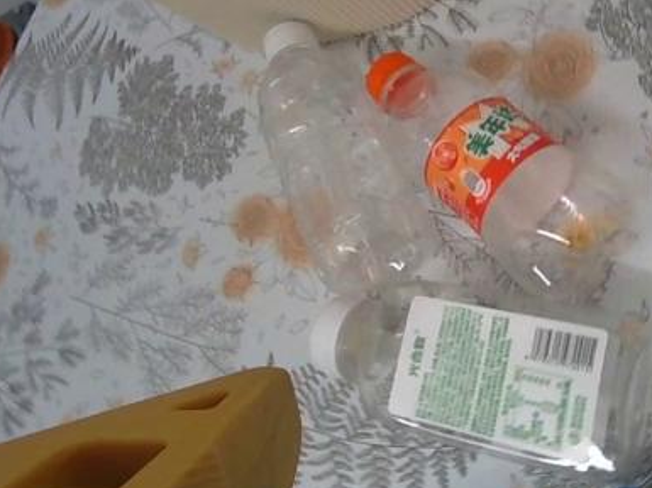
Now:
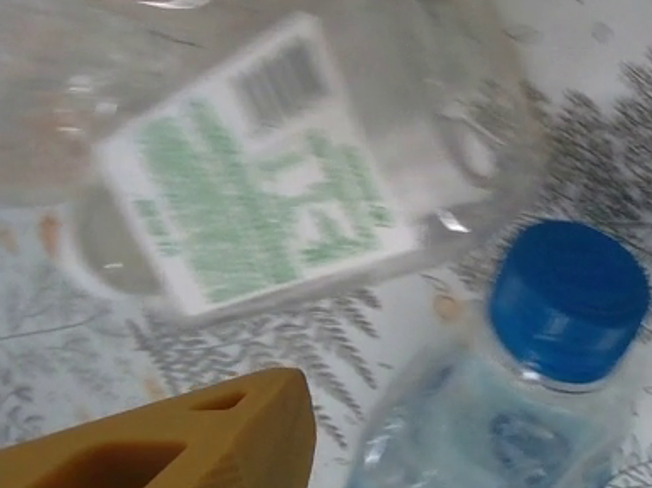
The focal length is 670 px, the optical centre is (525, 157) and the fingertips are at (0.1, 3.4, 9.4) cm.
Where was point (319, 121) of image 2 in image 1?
[574, 376]
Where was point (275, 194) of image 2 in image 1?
[517, 390]
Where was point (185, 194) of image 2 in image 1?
[452, 353]
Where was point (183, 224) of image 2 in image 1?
[435, 365]
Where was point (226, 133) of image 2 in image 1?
[509, 343]
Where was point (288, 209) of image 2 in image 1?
[519, 402]
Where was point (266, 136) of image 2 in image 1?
[537, 363]
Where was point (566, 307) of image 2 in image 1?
out of view
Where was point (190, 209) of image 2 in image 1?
[448, 361]
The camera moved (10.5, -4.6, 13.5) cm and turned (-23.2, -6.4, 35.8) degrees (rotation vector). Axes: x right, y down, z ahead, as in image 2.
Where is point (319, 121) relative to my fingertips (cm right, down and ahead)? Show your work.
Match in image 1: (574, 376)
Lens distortion: small
With the camera's turn undone = (574, 376) rotated by (23.2, 6.4, -35.8) degrees = (679, 24)
Shift in x = 679 − 319 = 360 px
Pixels from centre = 679 − 525 = 154 px
Depth = (focal length × move right − pixels from centre × move ahead) ÷ shift = (670 × 10.5 − 154 × 13.5) ÷ 360 = (7035 − 2079) ÷ 360 = 4956 ÷ 360 = 13.8 cm
Right of the camera = (x − centre x) × depth ÷ focal length = (319 − 525) × 13.8 ÷ 670 = -4.2 cm
Down from the camera = (y − centre y) × depth ÷ focal length = (121 − 157) × 13.8 ÷ 670 = -0.7 cm
From the fingertips = (right, down, depth) − fingertips = (-4.2, -0.7, 13.8) − (0.1, 3.4, 9.4) = (-4.3, -4.1, 4.4) cm
Would closing now pinch that exact spot? no
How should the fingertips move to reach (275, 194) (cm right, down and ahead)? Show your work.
Match in image 1: (517, 390)
Lens distortion: small
With the camera's turn undone = (517, 390) rotated by (23.2, 6.4, -35.8) degrees = (639, 67)
Shift in x = 639 − 275 = 364 px
Pixels from centre = 639 − 525 = 114 px
Depth = (focal length × move right − pixels from centre × move ahead) ÷ shift = (670 × 10.5 − 114 × 13.5) ÷ 364 = (7035 − 1539) ÷ 364 = 5496 ÷ 364 = 15.1 cm
Right of the camera = (x − centre x) × depth ÷ focal length = (275 − 525) × 15.1 ÷ 670 = -5.6 cm
Down from the camera = (y − centre y) × depth ÷ focal length = (194 − 157) × 15.1 ÷ 670 = 0.8 cm
From the fingertips = (right, down, depth) − fingertips = (-5.6, 0.8, 15.1) − (0.1, 3.4, 9.4) = (-5.7, -2.6, 5.7) cm
Would closing now pinch that exact spot? no
